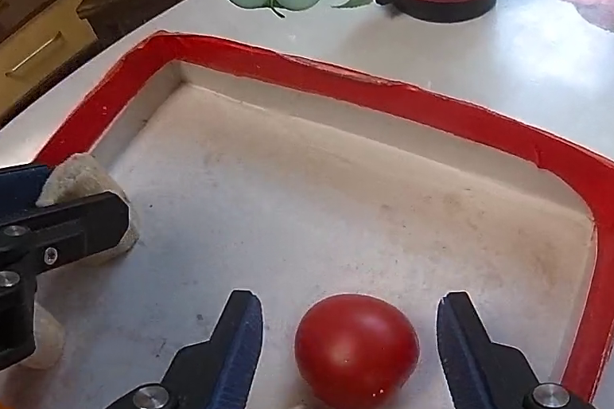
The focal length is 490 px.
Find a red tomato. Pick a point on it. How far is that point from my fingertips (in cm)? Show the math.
Where the fingertips would meet: at (350, 313), depth: about 12.9 cm
Red tomato: at (353, 343), depth: about 11.9 cm
Ahead = object depth - fingertip depth = 11.9 - 12.9 = -1.0 cm
Right of the fingertips: about 0.1 cm
Down from the fingertips: about 0.5 cm
Distance = sqrt(ahead^2 + right^2 + down^2) = sqrt((-1.0)^2 + 0.1^2 + 0.5^2) = 1.1 cm
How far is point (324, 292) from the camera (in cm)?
15.5
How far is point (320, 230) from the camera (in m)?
0.168
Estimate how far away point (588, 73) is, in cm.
19.8
